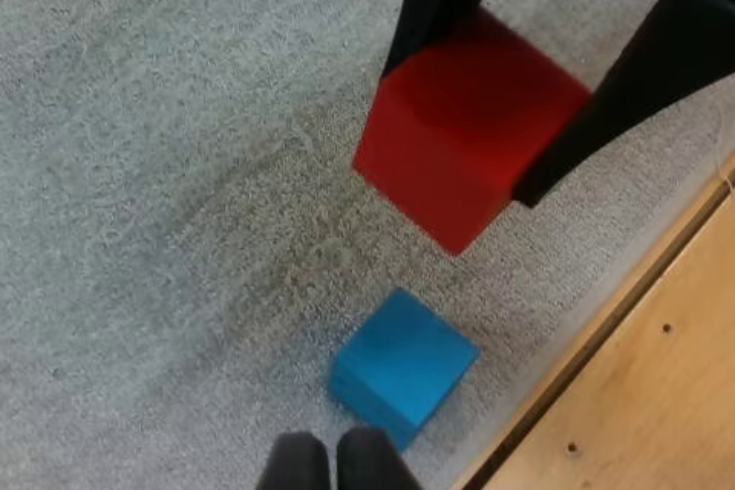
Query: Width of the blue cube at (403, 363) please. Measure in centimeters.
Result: 4.0 centimeters
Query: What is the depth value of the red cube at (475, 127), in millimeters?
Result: 224 millimeters
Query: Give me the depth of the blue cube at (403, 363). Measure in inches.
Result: 13.4 inches
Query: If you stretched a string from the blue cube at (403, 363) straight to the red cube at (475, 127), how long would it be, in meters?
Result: 0.137 meters
